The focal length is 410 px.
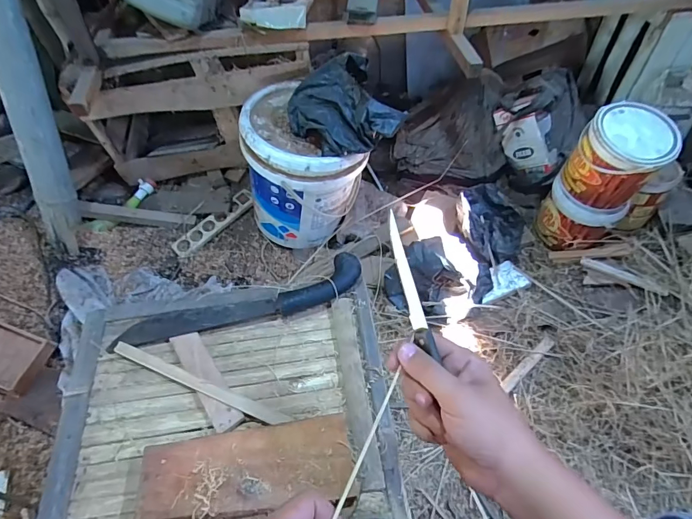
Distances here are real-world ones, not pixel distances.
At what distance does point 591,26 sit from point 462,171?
26.13 inches

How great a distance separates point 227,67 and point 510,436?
1.010 meters

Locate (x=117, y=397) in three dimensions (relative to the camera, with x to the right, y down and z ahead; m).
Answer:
(-0.297, 0.179, 0.530)

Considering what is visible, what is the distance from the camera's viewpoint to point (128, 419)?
0.502 m

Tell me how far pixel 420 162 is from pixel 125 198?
0.922m

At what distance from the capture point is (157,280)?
3.341 ft

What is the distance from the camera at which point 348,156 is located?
88.4 centimetres

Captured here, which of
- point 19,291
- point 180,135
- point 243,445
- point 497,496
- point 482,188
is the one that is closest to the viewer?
point 497,496

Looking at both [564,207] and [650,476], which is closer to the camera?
[650,476]

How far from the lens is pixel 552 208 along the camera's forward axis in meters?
1.094

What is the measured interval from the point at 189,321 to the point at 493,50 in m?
1.331

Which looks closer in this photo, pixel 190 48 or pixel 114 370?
pixel 114 370

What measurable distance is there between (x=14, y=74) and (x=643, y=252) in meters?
1.487

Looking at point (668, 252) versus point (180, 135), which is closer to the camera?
point (668, 252)

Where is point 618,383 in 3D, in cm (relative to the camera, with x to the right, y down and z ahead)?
(56.6, 25.7, 84.6)

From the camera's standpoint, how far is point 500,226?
42.98 inches

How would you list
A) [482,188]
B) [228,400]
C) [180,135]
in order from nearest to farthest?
[228,400] → [482,188] → [180,135]

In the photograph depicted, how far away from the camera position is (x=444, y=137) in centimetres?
129.4

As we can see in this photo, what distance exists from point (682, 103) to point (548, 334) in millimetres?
834

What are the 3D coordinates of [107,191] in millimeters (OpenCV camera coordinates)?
(-757, -217, 1294)

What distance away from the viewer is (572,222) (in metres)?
1.051

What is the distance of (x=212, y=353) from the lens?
55.5 centimetres

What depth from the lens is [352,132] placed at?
2.854ft
